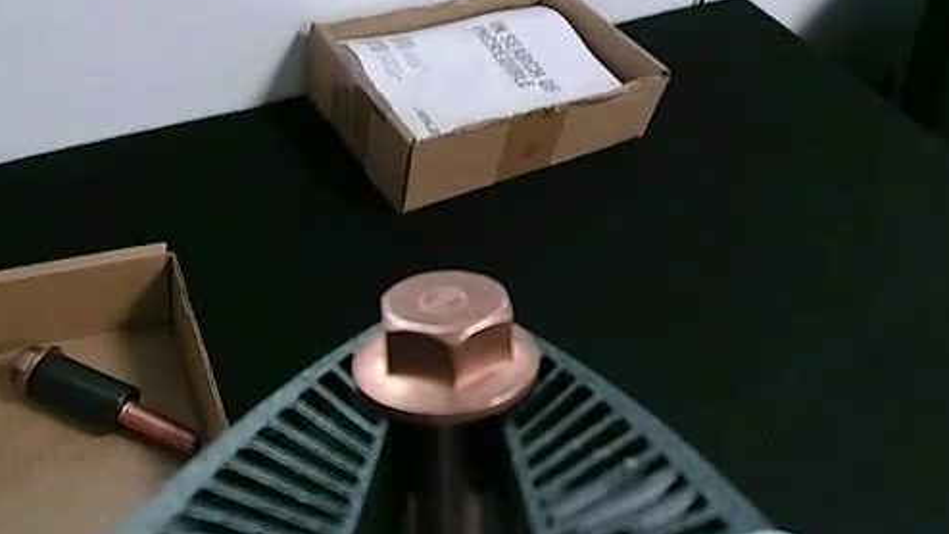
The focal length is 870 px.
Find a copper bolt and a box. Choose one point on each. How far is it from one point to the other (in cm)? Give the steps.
Copper bolt: at (450, 362), depth ≈ 10.1 cm
Box: at (419, 173), depth ≈ 42.7 cm
Gap across the image ≈ 4.8 cm
Depth gap = 42.7 - 10.1 = 32.6 cm
Distance = √(gap across the image² + depth gap²) = √(4.8² + 32.6²) = 33.0 cm
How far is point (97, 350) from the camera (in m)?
0.338
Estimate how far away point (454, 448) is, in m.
0.103
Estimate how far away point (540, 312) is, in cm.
42.0
